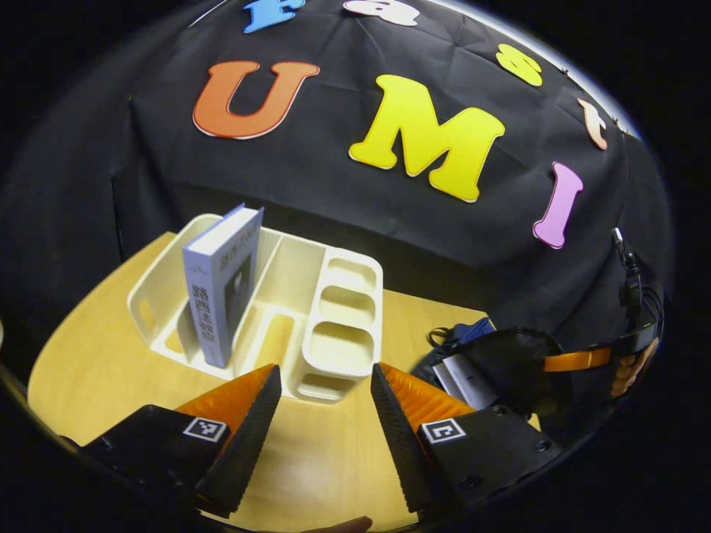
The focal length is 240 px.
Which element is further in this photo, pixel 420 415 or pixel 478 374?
pixel 478 374

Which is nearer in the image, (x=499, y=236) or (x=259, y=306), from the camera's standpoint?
(x=259, y=306)

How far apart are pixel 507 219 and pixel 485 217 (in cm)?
7.6

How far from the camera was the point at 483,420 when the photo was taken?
63 millimetres

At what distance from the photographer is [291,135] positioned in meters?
0.436

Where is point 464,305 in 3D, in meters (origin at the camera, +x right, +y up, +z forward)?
(0.361, -0.143, 0.709)

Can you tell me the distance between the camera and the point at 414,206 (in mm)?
538

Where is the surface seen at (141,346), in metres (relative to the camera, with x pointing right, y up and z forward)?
(-0.341, -0.147, 0.237)

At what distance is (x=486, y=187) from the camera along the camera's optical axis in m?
0.501

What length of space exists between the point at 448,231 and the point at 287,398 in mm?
548

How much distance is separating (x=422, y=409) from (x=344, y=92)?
0.591 m

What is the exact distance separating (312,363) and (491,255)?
589 millimetres

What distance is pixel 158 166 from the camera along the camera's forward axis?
417 millimetres

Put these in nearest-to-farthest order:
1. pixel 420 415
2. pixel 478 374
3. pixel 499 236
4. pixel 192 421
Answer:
pixel 192 421 → pixel 420 415 → pixel 478 374 → pixel 499 236

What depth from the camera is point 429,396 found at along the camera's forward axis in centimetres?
9.8

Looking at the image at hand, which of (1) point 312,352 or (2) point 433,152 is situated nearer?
(1) point 312,352

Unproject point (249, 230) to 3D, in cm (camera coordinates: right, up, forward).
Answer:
(-13.2, 5.2, 27.2)

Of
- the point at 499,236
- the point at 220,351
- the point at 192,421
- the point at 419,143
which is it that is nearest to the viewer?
the point at 192,421

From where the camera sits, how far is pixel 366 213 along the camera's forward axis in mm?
542

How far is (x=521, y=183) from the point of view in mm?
476

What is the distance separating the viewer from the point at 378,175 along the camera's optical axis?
50.0cm

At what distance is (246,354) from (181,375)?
0.401 feet

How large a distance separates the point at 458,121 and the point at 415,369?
63.6 cm
